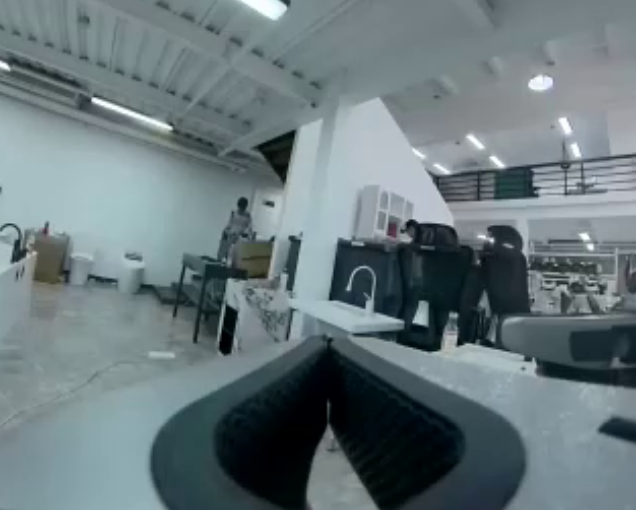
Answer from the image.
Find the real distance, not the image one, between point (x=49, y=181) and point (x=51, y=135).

2.3 feet.

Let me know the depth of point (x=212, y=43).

7.1 feet.

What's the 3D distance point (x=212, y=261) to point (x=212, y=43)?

7.9 feet.

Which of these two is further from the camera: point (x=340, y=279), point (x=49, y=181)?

Point (x=49, y=181).

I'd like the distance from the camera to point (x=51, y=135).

11.4 feet.

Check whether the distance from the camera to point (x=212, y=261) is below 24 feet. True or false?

True.

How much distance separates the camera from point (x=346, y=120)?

8.7 feet.

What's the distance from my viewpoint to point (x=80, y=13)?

6.1 feet.

